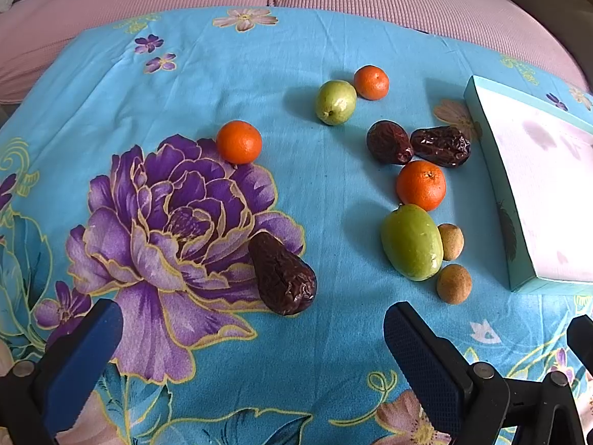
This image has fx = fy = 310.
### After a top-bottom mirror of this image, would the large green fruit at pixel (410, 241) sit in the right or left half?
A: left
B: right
B: right

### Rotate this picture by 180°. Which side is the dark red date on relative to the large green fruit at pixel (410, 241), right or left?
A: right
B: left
A: right

